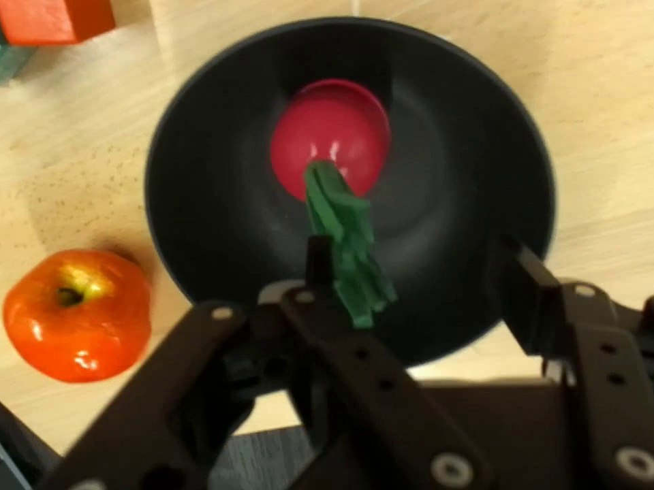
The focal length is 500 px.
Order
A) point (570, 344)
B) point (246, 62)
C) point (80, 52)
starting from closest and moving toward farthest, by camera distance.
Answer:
point (570, 344)
point (246, 62)
point (80, 52)

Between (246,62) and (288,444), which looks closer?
(246,62)

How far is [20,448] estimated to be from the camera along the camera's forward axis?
6.024 ft

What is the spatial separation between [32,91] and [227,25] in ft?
0.39

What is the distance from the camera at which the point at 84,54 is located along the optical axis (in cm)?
26.1

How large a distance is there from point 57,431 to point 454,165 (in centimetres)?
41.3

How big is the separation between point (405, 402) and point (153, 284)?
28.7cm

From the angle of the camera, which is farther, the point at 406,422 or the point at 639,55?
the point at 639,55

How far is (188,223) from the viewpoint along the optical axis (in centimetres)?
23.9

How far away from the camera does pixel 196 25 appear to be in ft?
0.80

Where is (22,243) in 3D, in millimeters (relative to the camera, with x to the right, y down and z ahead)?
(-201, -1, 336)

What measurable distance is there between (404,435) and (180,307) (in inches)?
11.62

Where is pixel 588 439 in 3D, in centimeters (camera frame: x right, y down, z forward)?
(3.7, 2.8, 7.0)

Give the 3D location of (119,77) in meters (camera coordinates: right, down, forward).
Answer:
(-0.108, -0.088, 0.265)

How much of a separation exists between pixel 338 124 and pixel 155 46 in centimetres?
11.6

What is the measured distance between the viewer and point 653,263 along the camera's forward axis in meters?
0.28

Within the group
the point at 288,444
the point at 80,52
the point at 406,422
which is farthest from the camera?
the point at 288,444

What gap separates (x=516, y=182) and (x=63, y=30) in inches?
7.95

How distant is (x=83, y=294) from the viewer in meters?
0.29

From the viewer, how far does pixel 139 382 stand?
93 millimetres

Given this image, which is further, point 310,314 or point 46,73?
point 46,73

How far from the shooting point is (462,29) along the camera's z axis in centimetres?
22.9

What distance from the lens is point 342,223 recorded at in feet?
0.56
